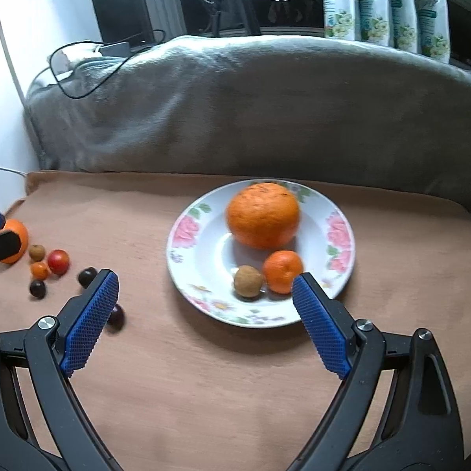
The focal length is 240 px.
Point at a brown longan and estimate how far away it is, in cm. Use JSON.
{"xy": [247, 280], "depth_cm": 19.3}
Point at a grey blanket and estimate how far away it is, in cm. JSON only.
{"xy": [241, 105], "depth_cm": 24.6}
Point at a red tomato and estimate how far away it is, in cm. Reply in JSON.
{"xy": [59, 261], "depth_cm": 26.0}
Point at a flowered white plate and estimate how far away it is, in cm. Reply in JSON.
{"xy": [197, 230], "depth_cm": 25.7}
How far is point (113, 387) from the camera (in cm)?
15.6
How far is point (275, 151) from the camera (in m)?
0.273
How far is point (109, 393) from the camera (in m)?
0.151
